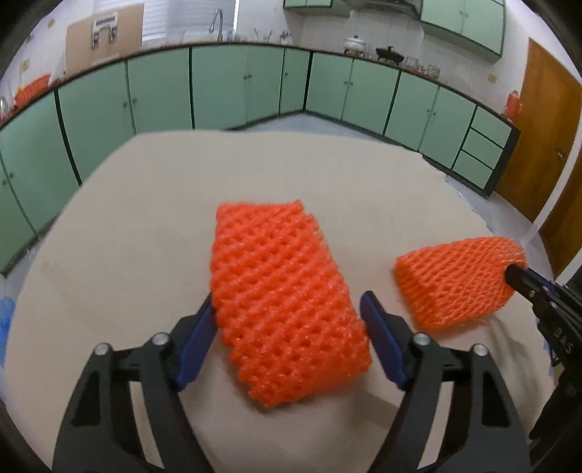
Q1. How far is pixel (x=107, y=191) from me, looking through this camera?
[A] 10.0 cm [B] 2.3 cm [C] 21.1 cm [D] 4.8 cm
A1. [C]

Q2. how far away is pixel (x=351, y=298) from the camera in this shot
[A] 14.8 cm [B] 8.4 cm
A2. [A]

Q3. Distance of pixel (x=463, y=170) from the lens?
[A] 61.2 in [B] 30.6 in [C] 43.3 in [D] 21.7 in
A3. [A]

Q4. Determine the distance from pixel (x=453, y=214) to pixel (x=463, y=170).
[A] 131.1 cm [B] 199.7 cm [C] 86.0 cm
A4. [B]

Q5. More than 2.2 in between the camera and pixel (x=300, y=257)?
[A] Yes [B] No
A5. [A]

